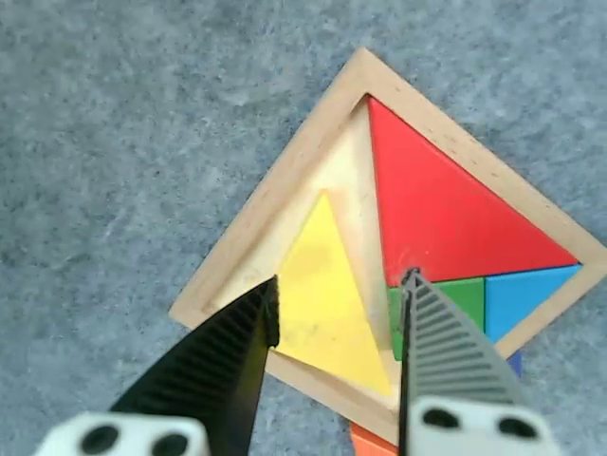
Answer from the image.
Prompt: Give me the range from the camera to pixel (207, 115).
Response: 14.7 centimeters, roughly.

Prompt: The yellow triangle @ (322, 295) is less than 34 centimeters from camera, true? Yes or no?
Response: yes

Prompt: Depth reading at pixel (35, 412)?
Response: Roughly 20.8 centimeters from the viewpoint.

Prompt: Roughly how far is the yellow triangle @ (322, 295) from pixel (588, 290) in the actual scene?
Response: Around 10.5 centimeters.

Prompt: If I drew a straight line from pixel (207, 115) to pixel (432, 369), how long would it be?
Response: Somewhere around 10.8 centimeters.

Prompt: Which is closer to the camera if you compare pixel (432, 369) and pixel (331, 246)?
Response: Pixel (432, 369) is closer.

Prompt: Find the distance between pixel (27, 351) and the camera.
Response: It's about 19.2 centimeters away.

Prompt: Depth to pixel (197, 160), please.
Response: I'd estimate 15.4 centimeters.

